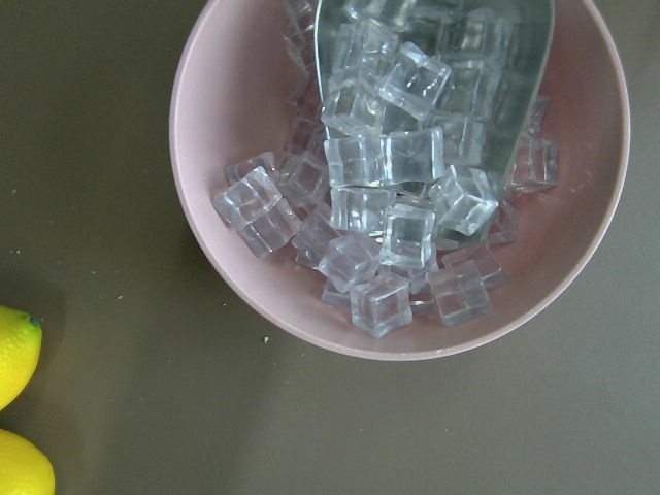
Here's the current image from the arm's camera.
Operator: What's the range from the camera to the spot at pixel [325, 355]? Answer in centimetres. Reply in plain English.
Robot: Its depth is about 31 cm.
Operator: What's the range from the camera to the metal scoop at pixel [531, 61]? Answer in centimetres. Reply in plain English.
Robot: Its depth is about 20 cm.
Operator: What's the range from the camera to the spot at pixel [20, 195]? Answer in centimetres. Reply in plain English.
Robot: Its depth is about 31 cm.
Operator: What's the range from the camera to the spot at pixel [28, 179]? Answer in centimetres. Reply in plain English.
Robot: Its depth is about 31 cm.
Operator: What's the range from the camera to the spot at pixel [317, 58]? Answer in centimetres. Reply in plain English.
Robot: Its depth is about 22 cm.
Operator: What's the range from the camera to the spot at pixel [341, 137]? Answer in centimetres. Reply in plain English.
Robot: Its depth is about 22 cm.
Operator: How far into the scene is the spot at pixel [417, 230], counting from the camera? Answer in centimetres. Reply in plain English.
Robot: Around 22 cm.
